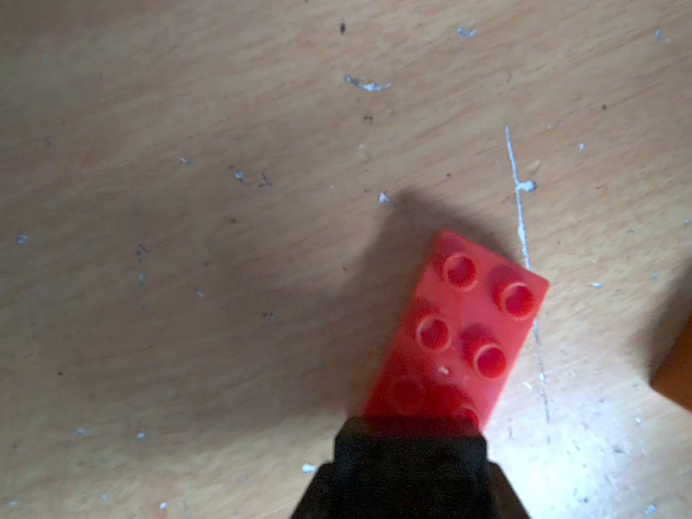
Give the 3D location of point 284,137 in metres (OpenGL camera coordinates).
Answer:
(-0.017, 0.033, -0.121)

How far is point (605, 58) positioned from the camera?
4.36 inches

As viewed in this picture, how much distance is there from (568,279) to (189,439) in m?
0.124

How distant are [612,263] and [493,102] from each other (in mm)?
59

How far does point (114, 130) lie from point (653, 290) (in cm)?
16.7

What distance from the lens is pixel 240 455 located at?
12.9 centimetres

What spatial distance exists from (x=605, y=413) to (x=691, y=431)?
0.097ft

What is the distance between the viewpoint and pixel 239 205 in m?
0.124

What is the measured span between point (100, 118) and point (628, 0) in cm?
15.8

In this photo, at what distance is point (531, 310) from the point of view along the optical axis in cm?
9.8

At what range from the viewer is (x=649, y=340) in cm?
11.5

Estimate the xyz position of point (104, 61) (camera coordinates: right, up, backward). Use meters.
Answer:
(-0.067, 0.053, -0.124)

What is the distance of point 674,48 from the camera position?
10.9cm

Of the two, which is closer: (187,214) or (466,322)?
(466,322)

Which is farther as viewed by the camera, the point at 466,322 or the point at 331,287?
the point at 331,287

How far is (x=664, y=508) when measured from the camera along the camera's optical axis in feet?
0.388

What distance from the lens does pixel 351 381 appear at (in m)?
0.124

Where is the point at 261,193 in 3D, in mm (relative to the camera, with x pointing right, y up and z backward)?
(-24, 18, -123)

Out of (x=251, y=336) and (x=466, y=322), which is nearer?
(x=466, y=322)

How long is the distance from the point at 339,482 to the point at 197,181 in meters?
0.086

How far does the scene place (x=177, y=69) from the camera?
0.402 feet
